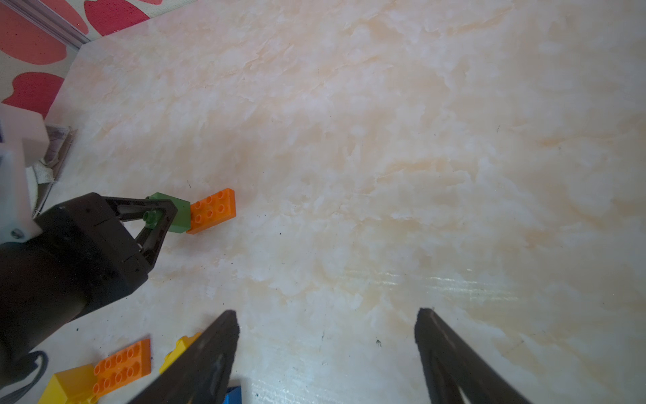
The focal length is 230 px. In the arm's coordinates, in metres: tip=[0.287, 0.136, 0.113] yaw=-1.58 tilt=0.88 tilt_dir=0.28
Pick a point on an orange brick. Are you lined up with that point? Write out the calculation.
Orange brick: at (214, 209)
Spot straight below the gripper: (366, 306)
Offset right in the picture ≈ -0.164 m
Offset up in the picture ≈ 0.089 m
Picture right, in the arm's axes = (cos(yaw), sin(yaw)) = (cos(-1.58), sin(-1.58)) = (-0.009, -1.000)
Picture up, in the arm's axes = (-sin(yaw), cos(yaw)) = (1.000, -0.009)
Move = offset right * picture right + offset up * picture up = -0.164 * (-0.009, -1.000) + 0.089 * (1.000, -0.009) = (0.090, 0.163) m
Goal = tip + move = (0.287, 0.136) + (0.090, 0.163) = (0.377, 0.299) m
Length of the move = sqrt(0.090^2 + 0.163^2) = 0.186 m
Lined up (within 0.02 m)? 0.186 >= 0.02, so no
